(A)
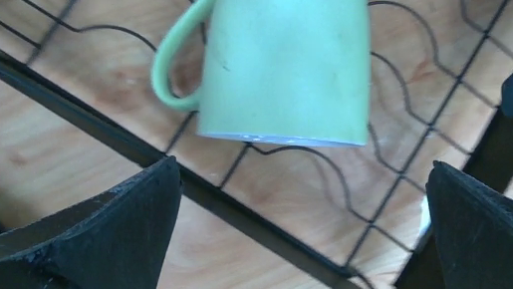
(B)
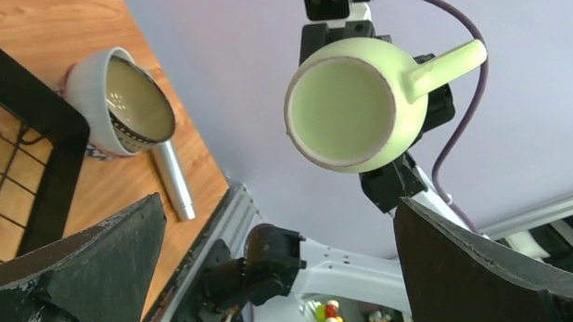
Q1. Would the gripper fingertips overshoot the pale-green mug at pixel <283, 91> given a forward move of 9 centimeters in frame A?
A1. Yes

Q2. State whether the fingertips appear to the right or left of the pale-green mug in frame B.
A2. Left

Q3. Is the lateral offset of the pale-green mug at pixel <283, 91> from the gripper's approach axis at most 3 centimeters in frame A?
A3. Yes

